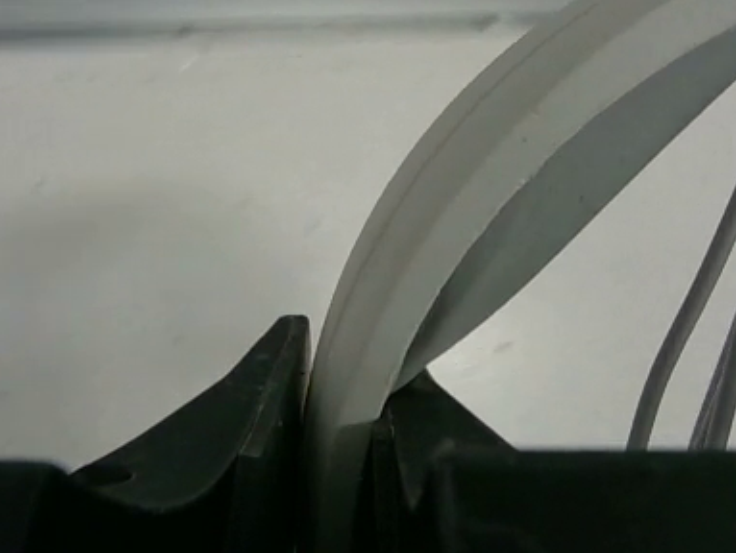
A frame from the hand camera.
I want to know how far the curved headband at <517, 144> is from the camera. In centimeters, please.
About 8.9 centimeters.
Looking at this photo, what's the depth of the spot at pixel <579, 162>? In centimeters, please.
About 10.4 centimeters.
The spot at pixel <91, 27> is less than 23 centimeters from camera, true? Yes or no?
No.
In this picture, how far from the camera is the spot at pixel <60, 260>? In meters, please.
About 0.388 meters.
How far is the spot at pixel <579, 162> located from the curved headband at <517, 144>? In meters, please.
About 0.019 meters.
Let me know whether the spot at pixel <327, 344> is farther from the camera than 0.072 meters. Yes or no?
Yes.
